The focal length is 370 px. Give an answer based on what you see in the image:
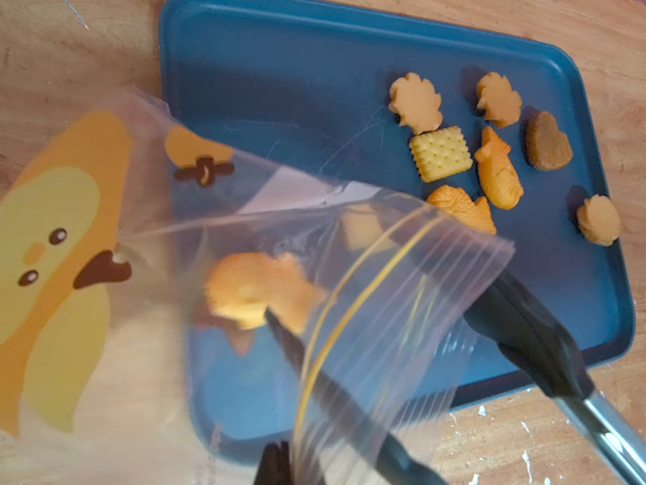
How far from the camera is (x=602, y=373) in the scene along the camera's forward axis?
336 millimetres

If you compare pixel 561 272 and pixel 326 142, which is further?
pixel 561 272

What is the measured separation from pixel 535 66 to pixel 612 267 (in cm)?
18.9

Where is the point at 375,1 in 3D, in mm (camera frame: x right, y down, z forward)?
(40, -179, 304)

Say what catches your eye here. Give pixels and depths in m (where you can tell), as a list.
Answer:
- blue tray (275, 60): 0.251 m
- resealable bag (172, 288)

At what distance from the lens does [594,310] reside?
0.339m

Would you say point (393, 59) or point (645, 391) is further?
point (645, 391)

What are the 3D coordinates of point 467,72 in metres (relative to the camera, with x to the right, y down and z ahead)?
(0.121, -0.135, 0.329)

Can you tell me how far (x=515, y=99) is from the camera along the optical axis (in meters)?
0.325

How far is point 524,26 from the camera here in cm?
38.2

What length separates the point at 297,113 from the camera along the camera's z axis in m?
0.247

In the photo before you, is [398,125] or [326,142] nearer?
[326,142]

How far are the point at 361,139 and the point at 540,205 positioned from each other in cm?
17.8

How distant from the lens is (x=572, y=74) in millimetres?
384

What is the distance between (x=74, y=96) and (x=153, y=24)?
6.5 centimetres

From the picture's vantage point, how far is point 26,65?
0.188 metres

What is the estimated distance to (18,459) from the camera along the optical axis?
15.8 centimetres

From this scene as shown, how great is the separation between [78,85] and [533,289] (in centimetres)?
34.6
